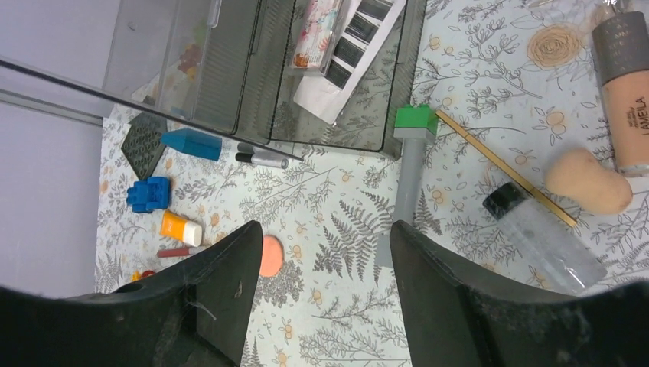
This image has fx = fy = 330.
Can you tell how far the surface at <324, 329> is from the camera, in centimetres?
37.3 cm.
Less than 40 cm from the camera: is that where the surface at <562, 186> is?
Yes.
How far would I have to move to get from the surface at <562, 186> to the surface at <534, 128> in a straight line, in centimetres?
6.5 cm.
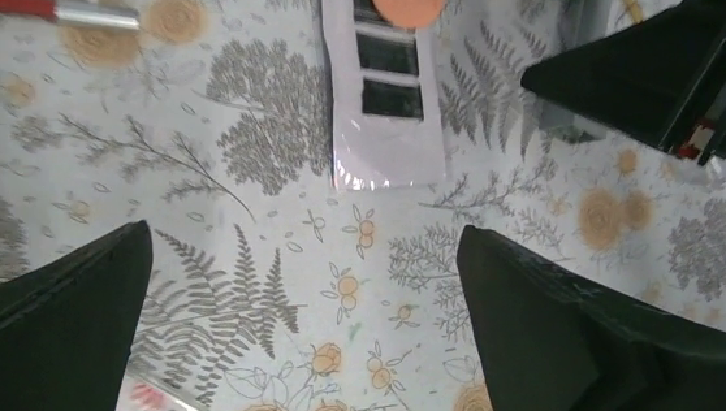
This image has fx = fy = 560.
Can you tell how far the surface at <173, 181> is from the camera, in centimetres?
29.3 cm.
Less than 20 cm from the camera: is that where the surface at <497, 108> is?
No.
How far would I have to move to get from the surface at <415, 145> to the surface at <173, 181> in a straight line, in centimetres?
15.4 cm.
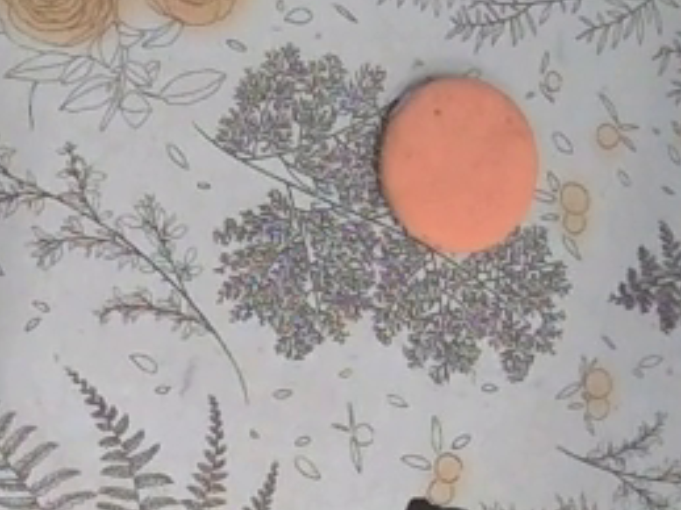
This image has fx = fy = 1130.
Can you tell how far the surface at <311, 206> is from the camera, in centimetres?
34.3 cm.
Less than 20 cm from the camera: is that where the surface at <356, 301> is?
No.
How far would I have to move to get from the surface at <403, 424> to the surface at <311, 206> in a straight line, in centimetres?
7.2 cm.
